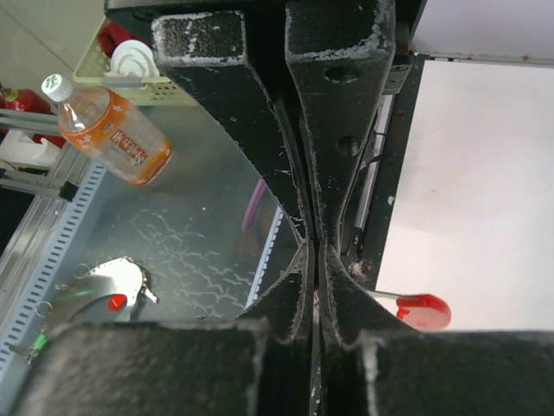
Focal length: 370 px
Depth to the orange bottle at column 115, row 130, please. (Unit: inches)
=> Roughly 20.2 inches
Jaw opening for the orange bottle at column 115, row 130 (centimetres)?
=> Roughly 9.3 centimetres
